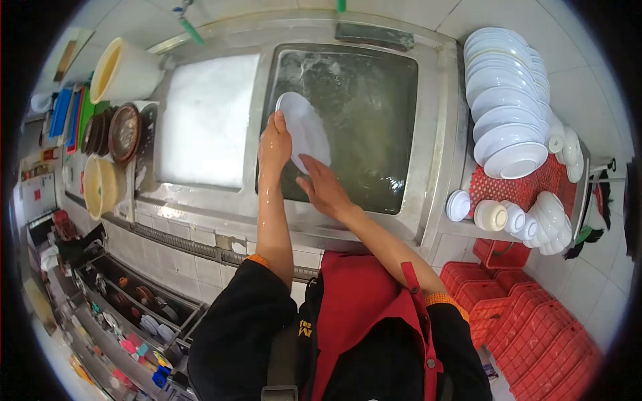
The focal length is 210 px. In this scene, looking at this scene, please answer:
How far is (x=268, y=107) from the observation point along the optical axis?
0.518 metres

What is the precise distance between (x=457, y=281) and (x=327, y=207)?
53.09 inches

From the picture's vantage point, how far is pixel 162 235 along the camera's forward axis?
1.673 m

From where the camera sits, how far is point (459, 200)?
48.5 cm

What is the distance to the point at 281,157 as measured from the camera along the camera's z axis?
1.163 feet

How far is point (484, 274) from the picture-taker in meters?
1.197

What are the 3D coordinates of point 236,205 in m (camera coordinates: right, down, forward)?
(-0.269, -0.008, 0.581)

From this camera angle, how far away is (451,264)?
4.642ft

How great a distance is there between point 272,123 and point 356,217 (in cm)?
25.2

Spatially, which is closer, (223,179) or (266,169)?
(266,169)

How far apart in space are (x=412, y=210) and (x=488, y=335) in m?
1.365

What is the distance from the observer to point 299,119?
50.4 centimetres

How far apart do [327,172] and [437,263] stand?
1508mm

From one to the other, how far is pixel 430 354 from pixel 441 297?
0.442 feet

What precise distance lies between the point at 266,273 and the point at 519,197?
2.704ft

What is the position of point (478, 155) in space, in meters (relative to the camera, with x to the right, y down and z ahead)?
(0.414, -0.144, 0.434)

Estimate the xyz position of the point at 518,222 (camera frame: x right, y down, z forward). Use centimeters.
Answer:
(56.9, 4.2, 40.3)

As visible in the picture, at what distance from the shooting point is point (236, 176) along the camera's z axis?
601 millimetres

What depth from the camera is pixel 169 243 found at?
1.671 m
